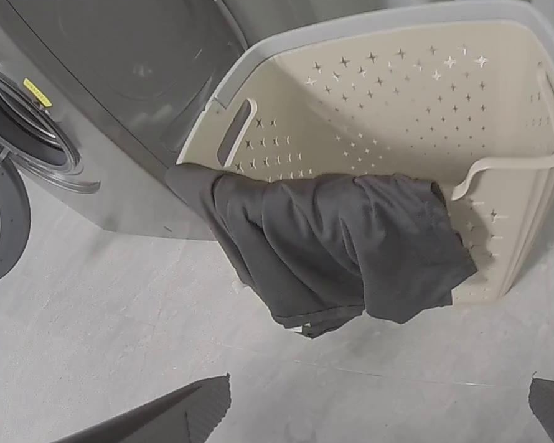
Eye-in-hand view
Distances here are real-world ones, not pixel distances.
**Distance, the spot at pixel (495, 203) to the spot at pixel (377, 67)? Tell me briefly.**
Close to 10.9 in.

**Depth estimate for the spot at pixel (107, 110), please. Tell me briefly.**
I'd estimate 18.8 in.

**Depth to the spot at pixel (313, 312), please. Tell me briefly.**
14.0 in.

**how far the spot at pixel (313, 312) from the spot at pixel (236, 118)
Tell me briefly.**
They're about 10.6 in apart.

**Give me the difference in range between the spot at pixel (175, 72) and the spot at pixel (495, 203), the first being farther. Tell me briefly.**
Approximately 14.5 in.

